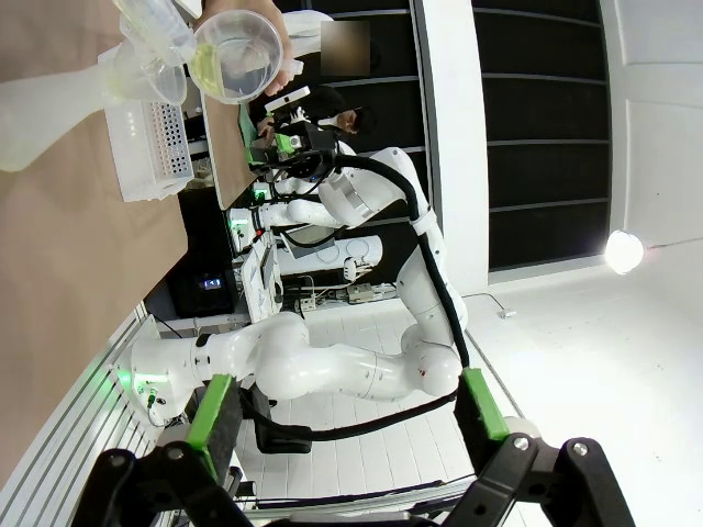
How far into the scene is the point at <461, 115>, counting from the camera, in m? Digits only.

4.3

Compute the depth of the point at <453, 206> in camera coordinates. I need it in m. Digits only.

4.8

What's the camera depth reading for the point at <392, 446>, in m? Digits only.

2.9

Is it the point at <78, 62> or the point at <668, 310> that's closer to the camera?

point at <78, 62>

Estimate how far from the lens the point at <453, 118> is. I need it in m. Digits only.

4.3

Depth of the point at <432, 427> from the viewer, in m? Digits only.

3.1

